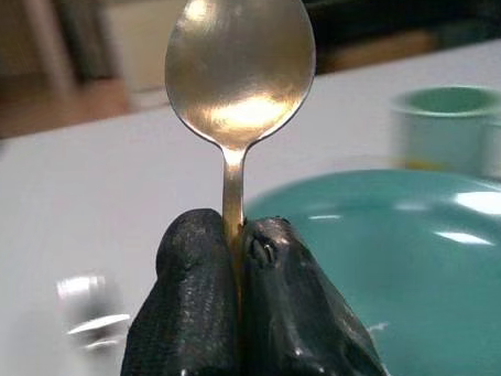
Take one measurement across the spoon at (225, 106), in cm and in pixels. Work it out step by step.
Actual size ≈ 3.4 cm
Edges: (166, 83), (280, 127)
Apparent size = sqrt((280 - 166)^2 + (127 - 83)^2) = 122 px
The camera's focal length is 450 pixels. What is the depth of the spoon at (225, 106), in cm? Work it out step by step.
Depth = focal length * actual size / apparent size = 450 * 3.4 / 122 = 12.5 cm
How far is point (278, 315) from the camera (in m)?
0.064
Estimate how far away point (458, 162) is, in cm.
33.1
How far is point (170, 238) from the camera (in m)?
0.093
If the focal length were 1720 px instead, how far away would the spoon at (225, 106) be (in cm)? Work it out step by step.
Depth = focal length * actual size / apparent size = 1720 * 3.4 / 122 = 47.9 cm
